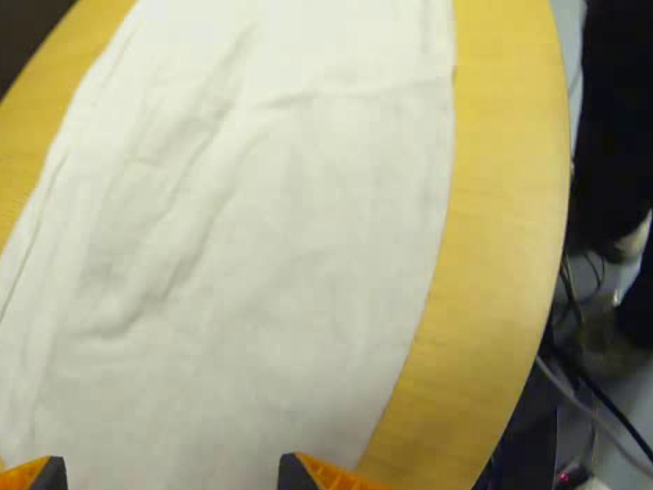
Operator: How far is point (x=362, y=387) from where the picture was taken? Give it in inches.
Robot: 7.4
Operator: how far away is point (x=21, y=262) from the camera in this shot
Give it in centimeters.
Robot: 32.1
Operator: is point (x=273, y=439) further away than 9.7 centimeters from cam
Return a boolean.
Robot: true
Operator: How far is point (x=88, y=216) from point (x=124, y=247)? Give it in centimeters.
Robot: 6.1
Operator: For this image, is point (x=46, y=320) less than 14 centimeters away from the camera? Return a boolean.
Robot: false
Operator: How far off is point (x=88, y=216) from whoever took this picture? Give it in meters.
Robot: 0.299
